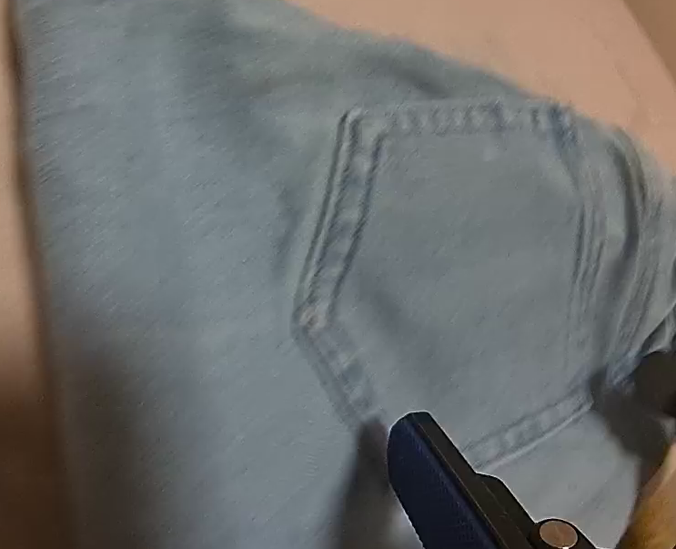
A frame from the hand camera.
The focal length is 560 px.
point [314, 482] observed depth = 5 in
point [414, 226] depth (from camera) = 6 in
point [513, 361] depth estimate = 7 in
